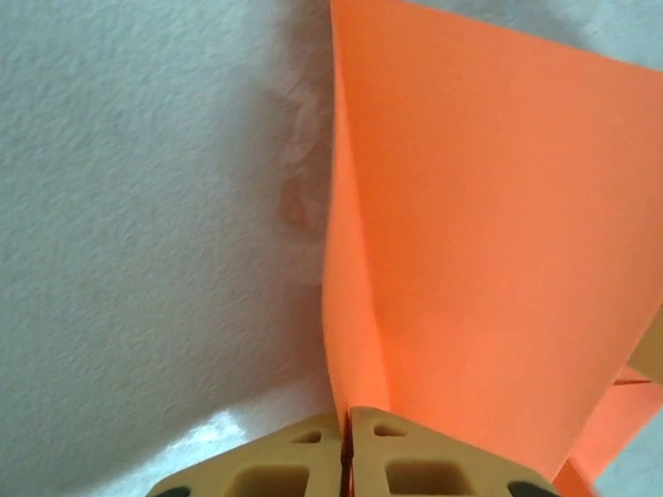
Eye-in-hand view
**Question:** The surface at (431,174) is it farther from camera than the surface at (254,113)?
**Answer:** yes

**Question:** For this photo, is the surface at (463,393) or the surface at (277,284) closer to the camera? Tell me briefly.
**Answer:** the surface at (277,284)

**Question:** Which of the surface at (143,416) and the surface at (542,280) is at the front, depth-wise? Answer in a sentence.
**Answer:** The surface at (143,416) is closest.

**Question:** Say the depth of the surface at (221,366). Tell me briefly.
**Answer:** Depth: 0.098 m.

